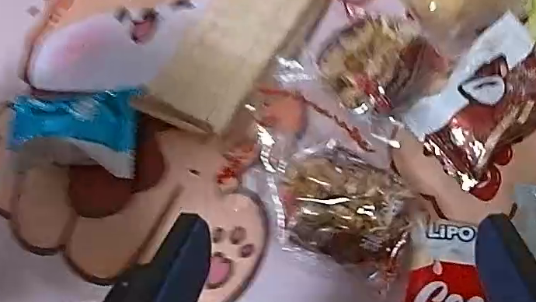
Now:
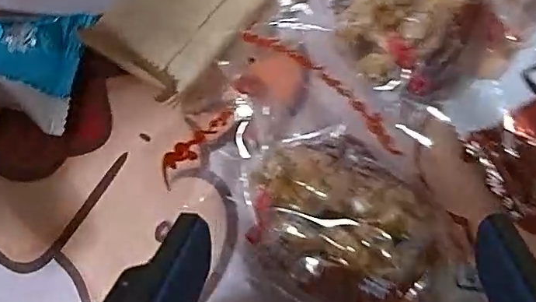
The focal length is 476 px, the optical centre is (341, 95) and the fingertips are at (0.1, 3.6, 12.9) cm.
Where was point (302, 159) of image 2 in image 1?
[309, 165]
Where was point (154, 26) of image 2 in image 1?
[189, 90]
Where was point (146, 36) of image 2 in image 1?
[184, 98]
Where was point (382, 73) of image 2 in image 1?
[355, 101]
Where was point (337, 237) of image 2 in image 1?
[339, 211]
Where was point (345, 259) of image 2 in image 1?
[346, 226]
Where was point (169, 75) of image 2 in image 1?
[207, 123]
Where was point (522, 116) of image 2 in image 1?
[460, 117]
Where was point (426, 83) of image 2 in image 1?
[387, 103]
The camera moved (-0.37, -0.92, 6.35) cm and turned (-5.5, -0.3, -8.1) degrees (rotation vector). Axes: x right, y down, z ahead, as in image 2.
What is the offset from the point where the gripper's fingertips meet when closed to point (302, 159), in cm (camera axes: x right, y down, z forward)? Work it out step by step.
Match in image 1: (309, 165)
Lens distortion: small
Without the rotation = (309, 165) rotated by (5.5, 0.3, 8.1) degrees = (306, 114)
Parallax in y = 114 - 159 = -45 px
Pixels from centre = 114 - 95 = 19 px
Depth = (focal length * move down - pixels from centre * move ahead) / parallax = (476 * (-0.92) - 19 * 6.35) / (-45) = (-437.92 - 120.65) / (-45) = -558.57 / (-45) = 12.4 cm
Right of the camera = (x - centre x) * depth / focal length = (302 - 341) * 12.4 / 476 = -1.0 cm
Down from the camera = (y - centre y) * depth / focal length = (159 - 95) * 12.4 / 476 = 1.7 cm
Offset = (right, down, depth) - fingertips = (-1.0, 1.7, 12.4) - (0.1, 3.6, 12.9) = (-1.1, -1.9, -0.5) cm
Between the fingers? no
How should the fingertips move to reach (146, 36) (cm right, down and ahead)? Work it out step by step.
Match in image 1: (184, 98)
Lens distortion: too large to triangulate
Depth by eye ≈ 15.4 cm
Right of the camera ≈ -6.7 cm
Down from the camera ≈ -2.0 cm
Offset = (right, down, depth) - fingertips = (-6.7, -2.0, 15.4) - (0.1, 3.6, 12.9) = (-6.8, -5.6, 2.5) cm
Between the fingers? no
